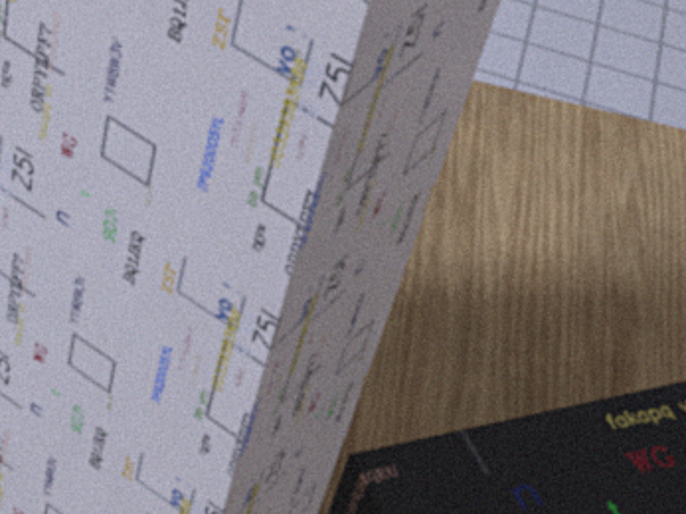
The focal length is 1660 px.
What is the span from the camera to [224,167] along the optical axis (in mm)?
255

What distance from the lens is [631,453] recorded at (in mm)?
431

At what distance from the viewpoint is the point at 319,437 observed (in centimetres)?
33.5

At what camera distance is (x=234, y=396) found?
283 millimetres

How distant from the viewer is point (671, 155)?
2.090 ft

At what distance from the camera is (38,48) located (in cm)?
26.5
